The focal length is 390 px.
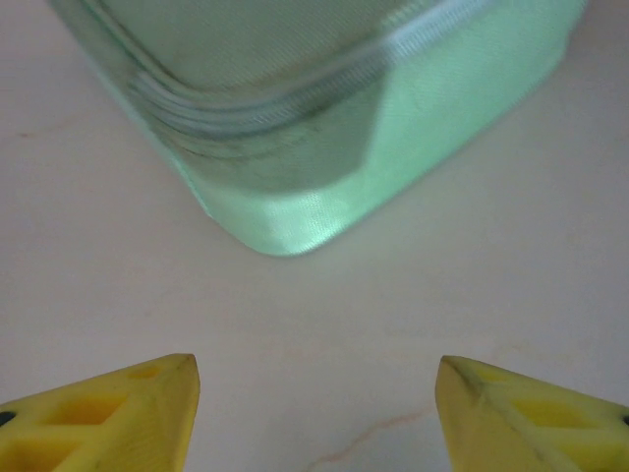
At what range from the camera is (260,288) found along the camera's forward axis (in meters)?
0.175

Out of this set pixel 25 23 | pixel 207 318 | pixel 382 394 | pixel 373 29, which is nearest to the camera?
pixel 373 29

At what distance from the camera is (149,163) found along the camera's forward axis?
0.220 metres

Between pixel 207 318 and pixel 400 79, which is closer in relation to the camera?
pixel 400 79

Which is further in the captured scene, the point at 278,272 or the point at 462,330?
the point at 278,272

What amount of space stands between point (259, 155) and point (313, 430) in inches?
4.03

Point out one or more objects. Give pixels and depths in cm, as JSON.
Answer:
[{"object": "mint-green box", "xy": [324, 118], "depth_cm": 11.6}]

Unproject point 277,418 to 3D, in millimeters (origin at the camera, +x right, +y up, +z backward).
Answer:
(-13, -70, -148)

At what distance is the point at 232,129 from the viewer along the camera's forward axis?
11.0cm

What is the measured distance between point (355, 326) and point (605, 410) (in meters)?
0.101

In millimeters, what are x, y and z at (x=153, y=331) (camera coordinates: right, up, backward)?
(-71, -43, -171)

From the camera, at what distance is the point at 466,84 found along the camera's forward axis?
0.152 metres

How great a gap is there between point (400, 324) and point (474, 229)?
5.7cm

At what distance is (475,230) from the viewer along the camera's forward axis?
0.176m

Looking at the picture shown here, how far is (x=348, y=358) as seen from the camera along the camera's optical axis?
15.6 centimetres

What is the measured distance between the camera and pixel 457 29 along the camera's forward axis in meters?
0.127

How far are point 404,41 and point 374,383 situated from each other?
121 mm

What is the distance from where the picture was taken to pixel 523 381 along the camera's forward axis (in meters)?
0.077
